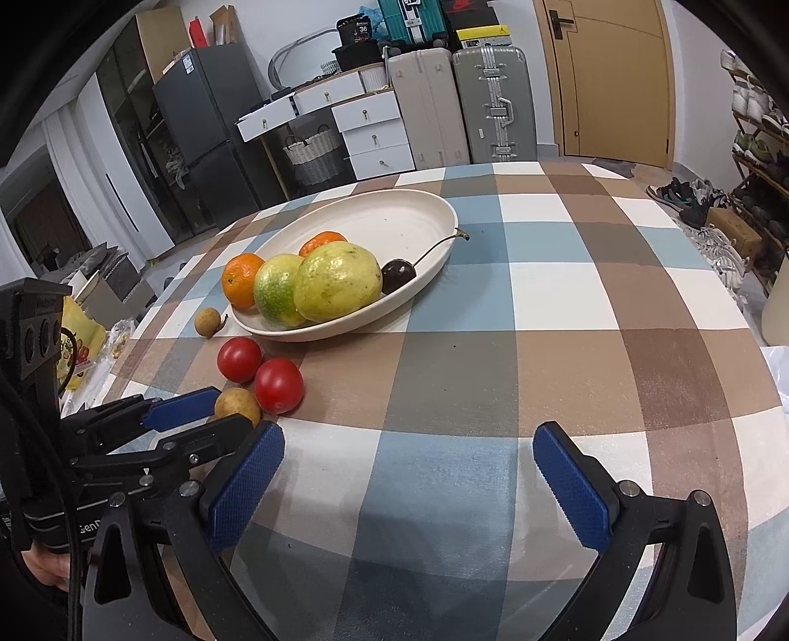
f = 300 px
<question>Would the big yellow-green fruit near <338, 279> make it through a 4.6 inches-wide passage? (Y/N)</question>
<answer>Y</answer>
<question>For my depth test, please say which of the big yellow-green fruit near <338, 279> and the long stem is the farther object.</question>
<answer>the long stem</answer>
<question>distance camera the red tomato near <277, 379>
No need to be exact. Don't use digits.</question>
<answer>seven inches</answer>
